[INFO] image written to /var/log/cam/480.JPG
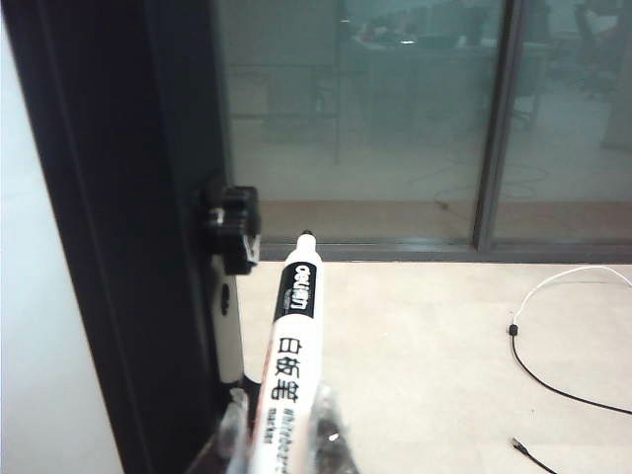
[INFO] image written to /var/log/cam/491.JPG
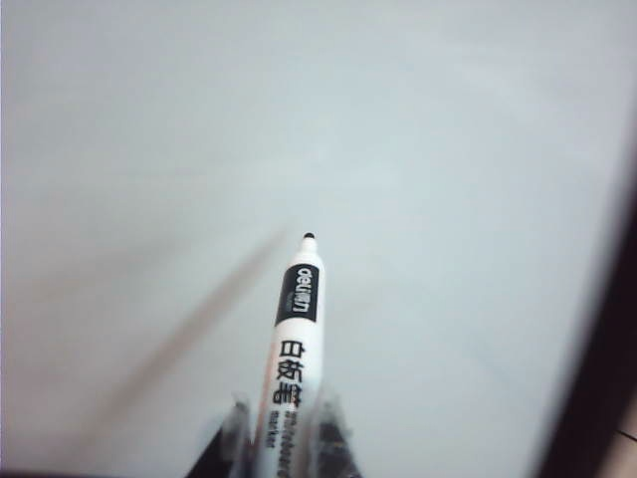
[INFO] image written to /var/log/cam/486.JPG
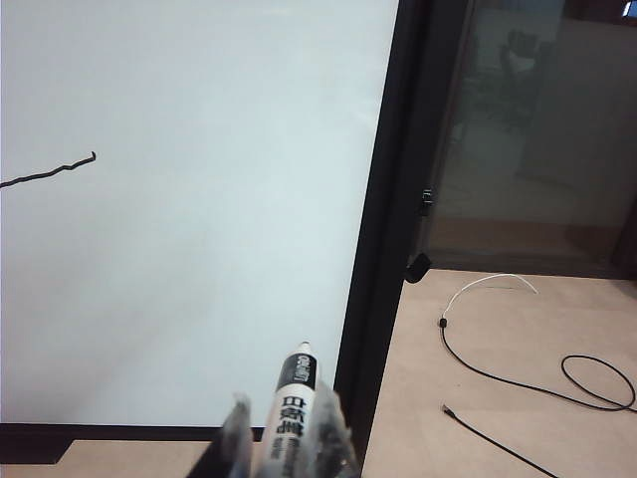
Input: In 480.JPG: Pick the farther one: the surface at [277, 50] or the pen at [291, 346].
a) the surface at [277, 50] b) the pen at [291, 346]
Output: a
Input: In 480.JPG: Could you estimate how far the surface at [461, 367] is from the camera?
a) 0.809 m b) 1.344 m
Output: b
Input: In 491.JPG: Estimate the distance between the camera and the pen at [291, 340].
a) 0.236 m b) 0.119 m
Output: b
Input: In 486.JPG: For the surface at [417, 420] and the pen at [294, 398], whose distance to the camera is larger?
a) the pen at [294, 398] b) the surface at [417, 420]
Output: b
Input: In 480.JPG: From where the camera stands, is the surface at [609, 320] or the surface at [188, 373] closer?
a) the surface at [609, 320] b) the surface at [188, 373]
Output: b
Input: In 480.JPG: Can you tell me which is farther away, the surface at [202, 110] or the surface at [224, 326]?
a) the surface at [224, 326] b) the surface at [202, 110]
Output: a
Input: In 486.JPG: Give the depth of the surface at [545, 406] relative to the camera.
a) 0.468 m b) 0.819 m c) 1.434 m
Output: c
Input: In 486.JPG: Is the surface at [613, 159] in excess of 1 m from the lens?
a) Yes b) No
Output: a
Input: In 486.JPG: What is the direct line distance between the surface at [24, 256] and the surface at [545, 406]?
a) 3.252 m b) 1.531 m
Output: b
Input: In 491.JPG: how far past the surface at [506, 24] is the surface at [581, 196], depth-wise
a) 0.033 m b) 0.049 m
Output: a
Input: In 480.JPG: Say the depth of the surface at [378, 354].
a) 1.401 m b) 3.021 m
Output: a
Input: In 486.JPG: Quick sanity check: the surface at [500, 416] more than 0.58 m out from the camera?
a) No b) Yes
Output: b
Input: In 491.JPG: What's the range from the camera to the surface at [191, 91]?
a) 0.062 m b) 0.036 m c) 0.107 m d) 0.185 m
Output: d
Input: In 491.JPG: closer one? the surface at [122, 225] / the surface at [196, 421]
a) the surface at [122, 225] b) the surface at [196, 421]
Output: a
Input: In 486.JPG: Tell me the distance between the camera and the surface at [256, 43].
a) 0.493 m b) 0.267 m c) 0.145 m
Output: b
